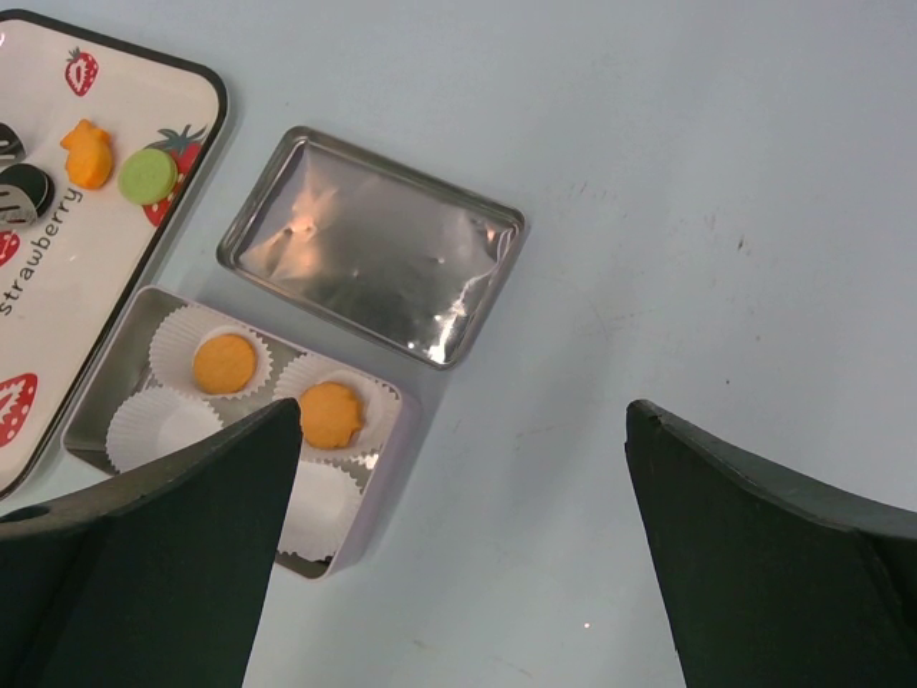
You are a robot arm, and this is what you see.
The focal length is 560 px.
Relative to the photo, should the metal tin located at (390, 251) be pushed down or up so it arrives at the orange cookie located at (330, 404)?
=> down
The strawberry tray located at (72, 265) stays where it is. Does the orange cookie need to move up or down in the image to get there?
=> up
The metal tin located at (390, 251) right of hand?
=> no
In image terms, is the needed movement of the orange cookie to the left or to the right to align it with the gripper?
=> right
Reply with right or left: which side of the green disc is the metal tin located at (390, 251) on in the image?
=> right
